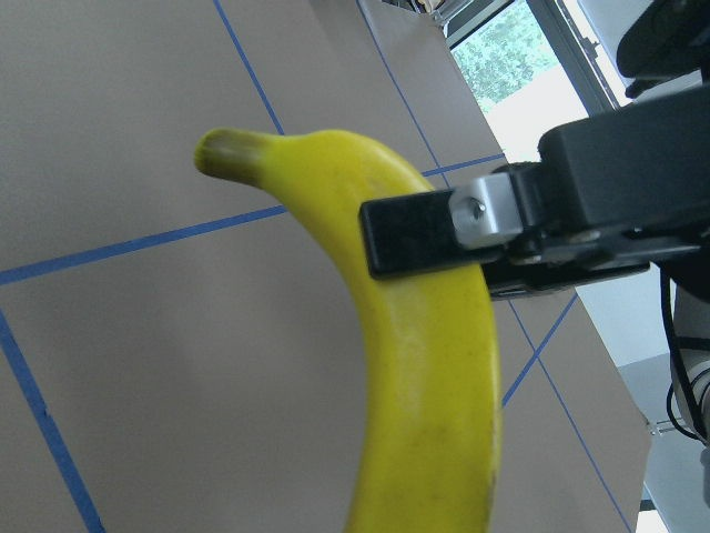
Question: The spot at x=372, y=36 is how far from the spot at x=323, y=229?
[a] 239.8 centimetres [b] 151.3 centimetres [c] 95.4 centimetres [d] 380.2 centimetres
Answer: [c] 95.4 centimetres

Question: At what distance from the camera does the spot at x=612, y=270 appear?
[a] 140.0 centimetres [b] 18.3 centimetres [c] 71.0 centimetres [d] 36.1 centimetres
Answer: [b] 18.3 centimetres

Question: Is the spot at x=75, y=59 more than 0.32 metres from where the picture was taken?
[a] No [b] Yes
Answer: [b] Yes

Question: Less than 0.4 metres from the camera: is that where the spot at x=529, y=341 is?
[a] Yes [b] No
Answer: [b] No

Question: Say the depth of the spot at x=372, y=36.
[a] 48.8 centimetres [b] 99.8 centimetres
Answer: [b] 99.8 centimetres

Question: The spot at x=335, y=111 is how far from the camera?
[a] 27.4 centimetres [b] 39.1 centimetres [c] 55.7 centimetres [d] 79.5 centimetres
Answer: [d] 79.5 centimetres

